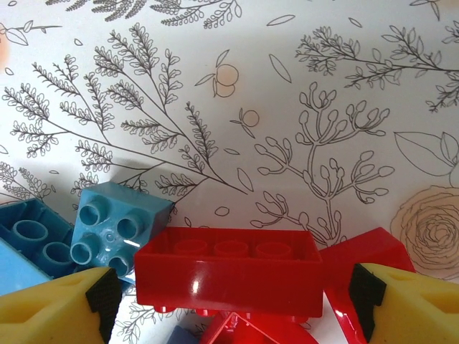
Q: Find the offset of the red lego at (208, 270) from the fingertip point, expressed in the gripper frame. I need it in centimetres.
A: Left 0.8 cm, up 0.7 cm, back 0.3 cm.
